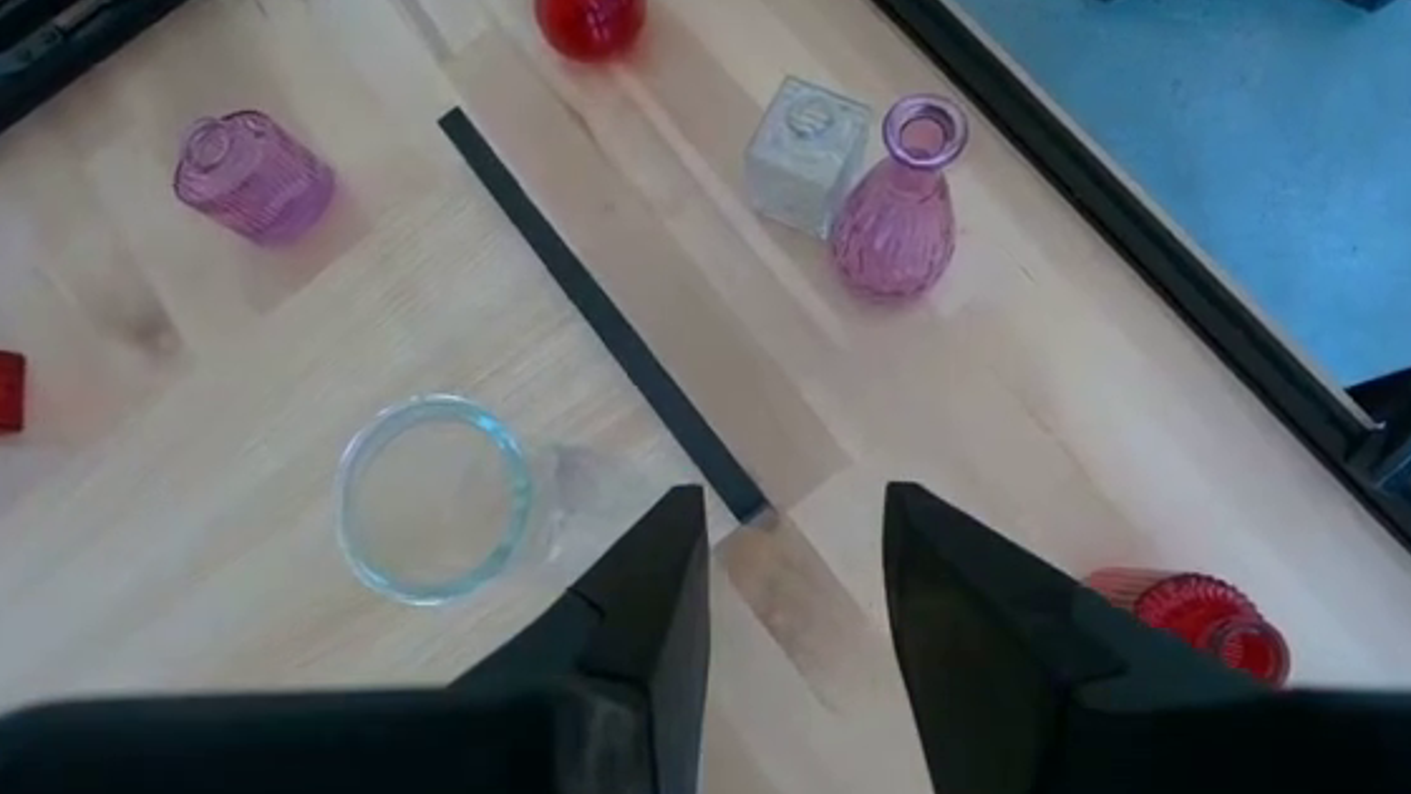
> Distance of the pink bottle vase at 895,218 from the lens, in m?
about 0.403 m
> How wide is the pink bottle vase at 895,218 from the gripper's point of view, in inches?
about 1.9 in
